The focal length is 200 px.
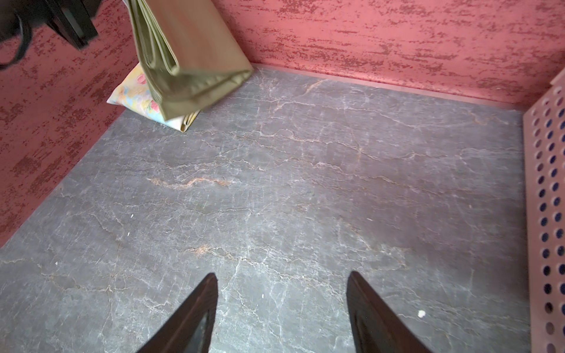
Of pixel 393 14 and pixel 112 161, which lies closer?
pixel 393 14

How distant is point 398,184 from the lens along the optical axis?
264 millimetres

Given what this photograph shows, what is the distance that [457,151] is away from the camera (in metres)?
0.264

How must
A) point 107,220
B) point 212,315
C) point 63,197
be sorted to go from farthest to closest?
point 63,197 → point 107,220 → point 212,315

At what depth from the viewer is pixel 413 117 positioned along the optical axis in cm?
30.1

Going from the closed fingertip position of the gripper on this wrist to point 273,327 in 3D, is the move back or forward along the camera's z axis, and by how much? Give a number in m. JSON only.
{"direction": "forward", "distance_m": 0.133}

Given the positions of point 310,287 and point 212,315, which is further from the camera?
point 310,287

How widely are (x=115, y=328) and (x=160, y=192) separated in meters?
0.184

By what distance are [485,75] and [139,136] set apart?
0.614m

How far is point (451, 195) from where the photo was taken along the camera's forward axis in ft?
0.799

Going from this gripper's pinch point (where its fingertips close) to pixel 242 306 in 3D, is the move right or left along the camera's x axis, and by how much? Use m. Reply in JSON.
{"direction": "left", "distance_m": 0.043}

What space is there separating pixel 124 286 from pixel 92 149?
0.326 metres

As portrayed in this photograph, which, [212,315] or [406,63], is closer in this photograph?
[212,315]

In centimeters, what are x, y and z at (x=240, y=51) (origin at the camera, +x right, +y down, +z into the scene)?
(-7.8, -22.7, 40.3)

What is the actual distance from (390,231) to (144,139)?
477mm

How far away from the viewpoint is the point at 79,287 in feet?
1.005

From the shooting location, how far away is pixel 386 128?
0.993 feet

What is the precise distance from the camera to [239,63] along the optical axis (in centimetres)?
39.9

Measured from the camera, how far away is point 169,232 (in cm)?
31.2

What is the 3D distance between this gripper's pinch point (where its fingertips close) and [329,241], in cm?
17.5

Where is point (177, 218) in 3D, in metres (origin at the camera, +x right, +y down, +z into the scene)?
(-0.163, 0.071, 0.320)

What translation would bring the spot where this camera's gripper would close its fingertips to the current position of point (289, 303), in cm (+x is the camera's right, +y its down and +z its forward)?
(1.4, 9.5, 14.0)

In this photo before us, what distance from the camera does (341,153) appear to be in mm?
303

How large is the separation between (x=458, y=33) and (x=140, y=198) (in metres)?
0.533

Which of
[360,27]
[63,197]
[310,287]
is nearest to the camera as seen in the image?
[310,287]

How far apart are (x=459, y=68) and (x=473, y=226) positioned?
0.692ft

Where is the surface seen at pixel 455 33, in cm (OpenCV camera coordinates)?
(22.9, -16.7, 25.7)
